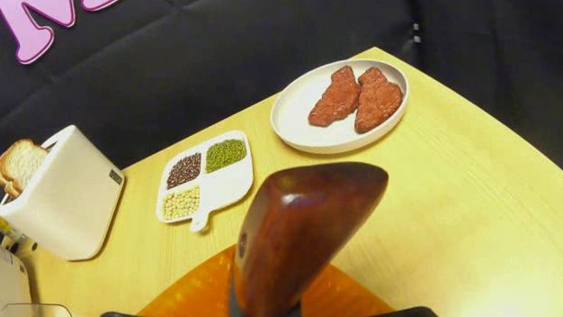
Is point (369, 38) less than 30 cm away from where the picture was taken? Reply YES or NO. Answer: NO.
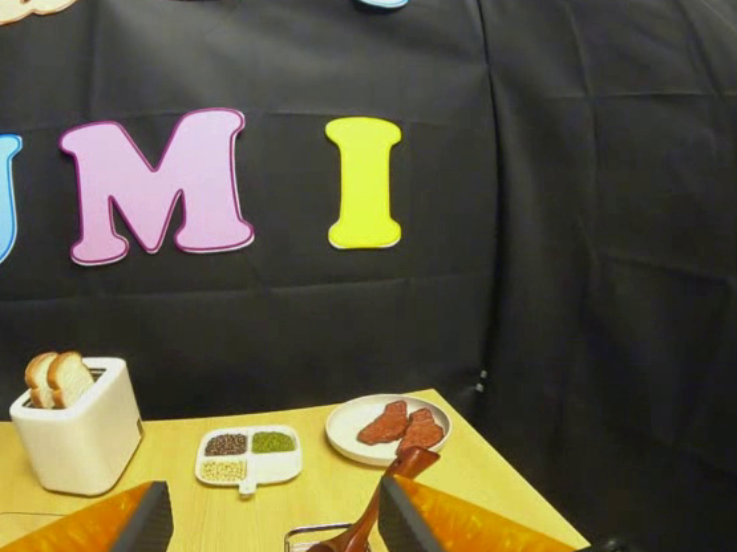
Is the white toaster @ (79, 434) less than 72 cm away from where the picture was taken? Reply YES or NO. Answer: YES.
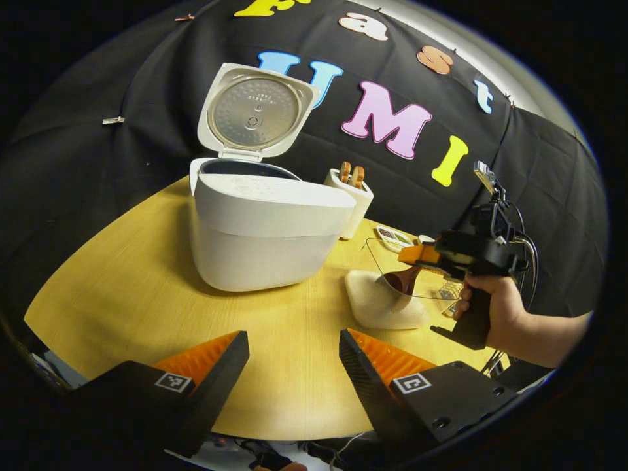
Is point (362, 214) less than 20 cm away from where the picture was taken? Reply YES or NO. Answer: NO.
